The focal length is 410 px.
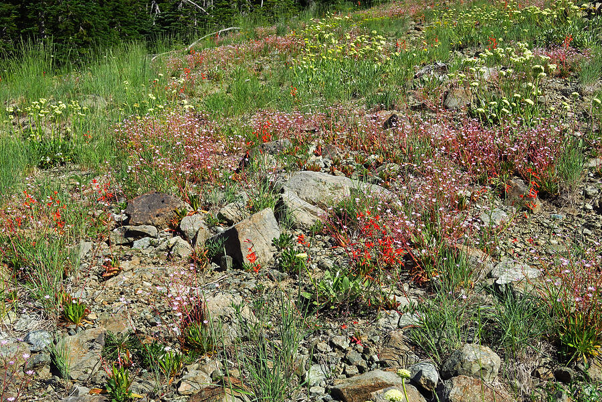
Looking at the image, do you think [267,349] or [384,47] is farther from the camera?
[384,47]

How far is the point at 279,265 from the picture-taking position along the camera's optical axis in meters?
3.95

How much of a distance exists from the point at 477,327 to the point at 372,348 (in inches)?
31.1

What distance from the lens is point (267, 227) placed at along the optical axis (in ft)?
13.7

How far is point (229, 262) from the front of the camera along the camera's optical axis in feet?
13.0

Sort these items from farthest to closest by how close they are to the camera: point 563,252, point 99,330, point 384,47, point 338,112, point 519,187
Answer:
point 384,47 → point 338,112 → point 519,187 → point 563,252 → point 99,330

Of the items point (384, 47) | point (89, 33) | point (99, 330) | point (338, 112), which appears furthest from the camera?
point (89, 33)

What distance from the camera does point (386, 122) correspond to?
6465mm

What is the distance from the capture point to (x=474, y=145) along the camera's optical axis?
5.36 m

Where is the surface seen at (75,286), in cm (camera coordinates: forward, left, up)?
(371, 202, -76)

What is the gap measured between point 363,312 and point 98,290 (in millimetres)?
2347

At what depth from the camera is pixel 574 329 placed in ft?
9.11

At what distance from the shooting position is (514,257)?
3.80m

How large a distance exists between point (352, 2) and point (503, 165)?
19.3 m

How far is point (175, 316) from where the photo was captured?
3.27 metres

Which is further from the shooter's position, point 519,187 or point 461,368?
point 519,187

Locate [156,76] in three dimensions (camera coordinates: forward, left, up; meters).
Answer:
(9.63, 3.35, 2.90)

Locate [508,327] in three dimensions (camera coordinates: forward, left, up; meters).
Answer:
(2.82, -1.41, -0.86)

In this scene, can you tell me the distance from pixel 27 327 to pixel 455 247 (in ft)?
11.8

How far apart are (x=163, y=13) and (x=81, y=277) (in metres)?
19.4

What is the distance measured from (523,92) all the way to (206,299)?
235 inches

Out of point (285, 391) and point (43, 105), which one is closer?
point (285, 391)

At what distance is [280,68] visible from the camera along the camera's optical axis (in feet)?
33.4
